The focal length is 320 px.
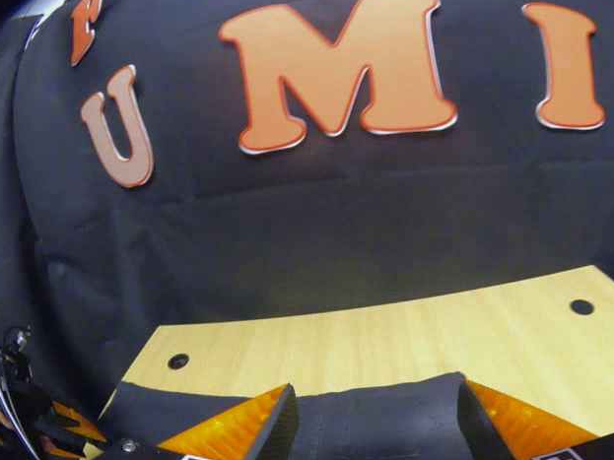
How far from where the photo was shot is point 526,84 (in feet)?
1.28

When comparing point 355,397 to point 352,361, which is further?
point 352,361

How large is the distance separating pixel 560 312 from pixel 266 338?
615 mm

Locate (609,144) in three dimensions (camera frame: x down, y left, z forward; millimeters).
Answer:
(-224, -587, 394)

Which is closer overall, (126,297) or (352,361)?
(352,361)

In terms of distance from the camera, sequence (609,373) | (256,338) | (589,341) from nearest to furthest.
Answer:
(609,373)
(589,341)
(256,338)

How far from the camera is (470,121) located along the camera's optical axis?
445mm

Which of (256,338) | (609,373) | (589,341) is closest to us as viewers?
(609,373)

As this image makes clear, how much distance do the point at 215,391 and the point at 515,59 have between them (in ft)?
2.80

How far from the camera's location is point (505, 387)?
34.9 cm

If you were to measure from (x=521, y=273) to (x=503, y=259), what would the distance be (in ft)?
0.25

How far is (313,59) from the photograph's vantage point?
438 millimetres

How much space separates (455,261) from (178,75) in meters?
0.68

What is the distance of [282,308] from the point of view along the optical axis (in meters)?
0.69

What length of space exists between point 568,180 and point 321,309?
1.999 feet

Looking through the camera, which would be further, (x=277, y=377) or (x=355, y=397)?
(x=277, y=377)

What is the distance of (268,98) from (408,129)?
0.774 ft

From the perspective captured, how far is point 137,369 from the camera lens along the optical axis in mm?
590

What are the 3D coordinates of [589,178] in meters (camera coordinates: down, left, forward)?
(-0.138, -0.556, 0.440)

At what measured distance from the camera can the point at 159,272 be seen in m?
0.71

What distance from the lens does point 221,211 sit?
1.966ft

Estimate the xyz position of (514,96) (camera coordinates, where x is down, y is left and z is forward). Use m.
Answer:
(-0.273, -0.334, 0.407)

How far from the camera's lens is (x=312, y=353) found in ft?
1.83
